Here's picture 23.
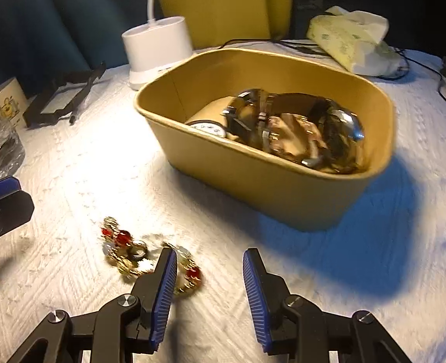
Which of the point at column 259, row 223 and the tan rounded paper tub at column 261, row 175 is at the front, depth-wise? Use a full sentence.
Between the point at column 259, row 223 and the tan rounded paper tub at column 261, row 175, the one more in the foreground is the tan rounded paper tub at column 261, row 175.
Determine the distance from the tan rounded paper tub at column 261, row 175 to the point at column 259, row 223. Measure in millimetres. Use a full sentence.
The Euclidean distance from the tan rounded paper tub at column 261, row 175 to the point at column 259, row 223 measures 41 millimetres.
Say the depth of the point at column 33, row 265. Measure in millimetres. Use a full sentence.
Measured from the camera, the point at column 33, row 265 is 131 millimetres away.
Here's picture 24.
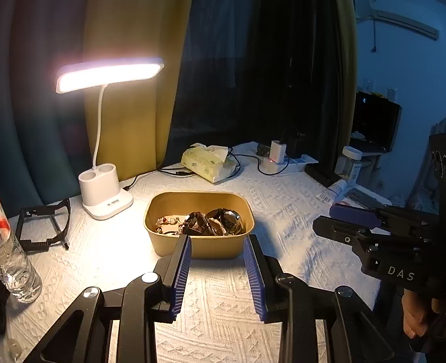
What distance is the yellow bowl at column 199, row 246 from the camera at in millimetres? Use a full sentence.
Measured from the camera, the yellow bowl at column 199, row 246 is 267 millimetres away.
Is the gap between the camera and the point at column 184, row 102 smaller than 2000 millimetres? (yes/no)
yes
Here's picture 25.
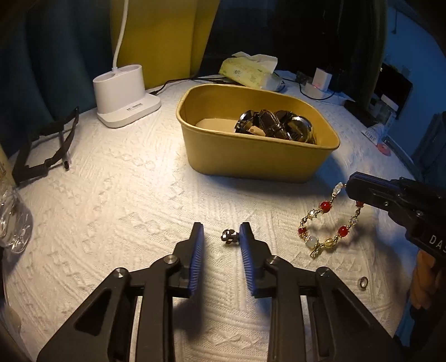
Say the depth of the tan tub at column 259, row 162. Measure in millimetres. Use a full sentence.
The tan tub at column 259, row 162 appears at a camera distance of 147 millimetres.
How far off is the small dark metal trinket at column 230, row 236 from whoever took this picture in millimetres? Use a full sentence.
From where the picture was taken, the small dark metal trinket at column 230, row 236 is about 123 millimetres away.
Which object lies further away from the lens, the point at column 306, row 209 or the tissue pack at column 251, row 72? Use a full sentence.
Comparing how far the point at column 306, row 209 and the tissue pack at column 251, row 72 are from the camera, the farther is the tissue pack at column 251, row 72.
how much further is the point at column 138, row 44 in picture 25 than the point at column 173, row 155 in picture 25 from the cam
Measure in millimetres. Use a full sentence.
The depth of the point at column 138, row 44 in picture 25 exceeds that of the point at column 173, row 155 in picture 25 by 37 millimetres.
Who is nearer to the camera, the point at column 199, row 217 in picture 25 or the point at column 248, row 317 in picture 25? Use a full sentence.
Checking the point at column 199, row 217 in picture 25 against the point at column 248, row 317 in picture 25, the one with less depth is the point at column 248, row 317 in picture 25.
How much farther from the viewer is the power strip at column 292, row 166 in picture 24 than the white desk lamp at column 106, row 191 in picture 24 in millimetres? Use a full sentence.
The range offset of the power strip at column 292, row 166 in picture 24 beyond the white desk lamp at column 106, row 191 in picture 24 is 214 millimetres.
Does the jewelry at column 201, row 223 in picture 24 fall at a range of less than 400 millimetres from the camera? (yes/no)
yes
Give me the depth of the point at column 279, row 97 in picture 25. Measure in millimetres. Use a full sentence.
From where the picture was taken, the point at column 279, row 97 in picture 25 is about 200 millimetres away.
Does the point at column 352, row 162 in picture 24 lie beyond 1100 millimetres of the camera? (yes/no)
no
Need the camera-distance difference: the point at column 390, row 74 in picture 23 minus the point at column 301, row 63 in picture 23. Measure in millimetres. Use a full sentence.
The depth of the point at column 390, row 74 in picture 23 minus the depth of the point at column 301, row 63 in picture 23 comes out to 72 millimetres.
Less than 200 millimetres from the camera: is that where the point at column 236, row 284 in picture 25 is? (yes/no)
yes
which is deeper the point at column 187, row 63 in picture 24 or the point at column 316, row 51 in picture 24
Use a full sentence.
Comparing the point at column 316, row 51 in picture 24 and the point at column 187, row 63 in picture 24, the more distant object is the point at column 316, row 51 in picture 24.
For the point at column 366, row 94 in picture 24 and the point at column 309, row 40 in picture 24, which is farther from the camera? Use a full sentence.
Between the point at column 309, row 40 in picture 24 and the point at column 366, row 94 in picture 24, the one that lies farther from the camera is the point at column 366, row 94 in picture 24.
